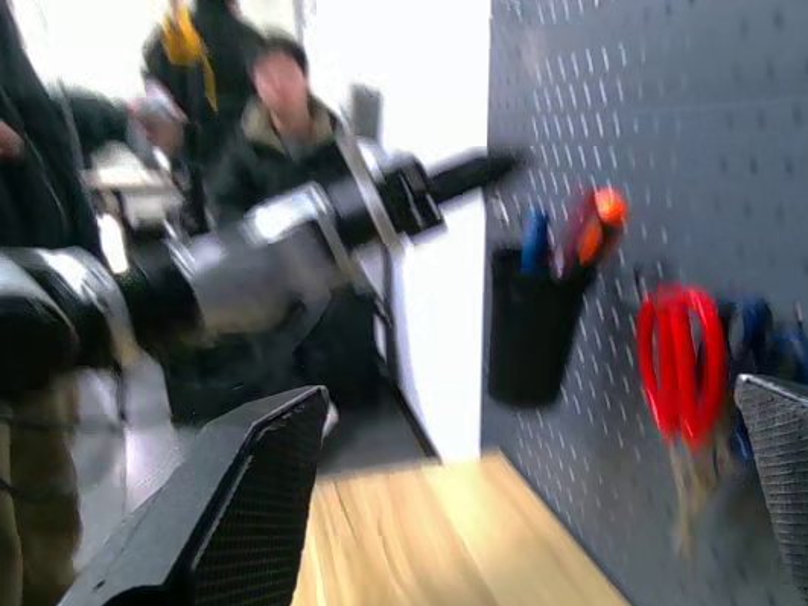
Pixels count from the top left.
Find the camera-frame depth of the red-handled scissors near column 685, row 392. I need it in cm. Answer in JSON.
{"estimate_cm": 31.2}
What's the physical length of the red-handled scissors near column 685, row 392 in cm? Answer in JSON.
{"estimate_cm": 8.2}
